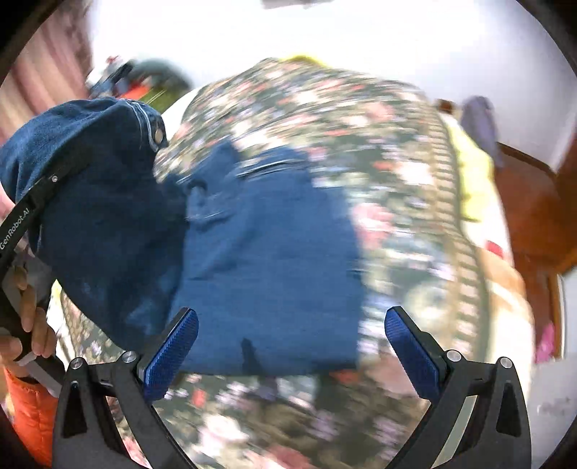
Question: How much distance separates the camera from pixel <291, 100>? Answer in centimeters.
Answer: 49.5 centimetres

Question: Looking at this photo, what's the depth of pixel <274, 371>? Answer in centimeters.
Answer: 17.8 centimetres

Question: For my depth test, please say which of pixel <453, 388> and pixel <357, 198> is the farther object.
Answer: Pixel <357, 198>

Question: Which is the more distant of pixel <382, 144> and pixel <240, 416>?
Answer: Pixel <382, 144>

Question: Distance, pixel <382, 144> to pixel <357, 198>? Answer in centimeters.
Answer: 13.5 centimetres

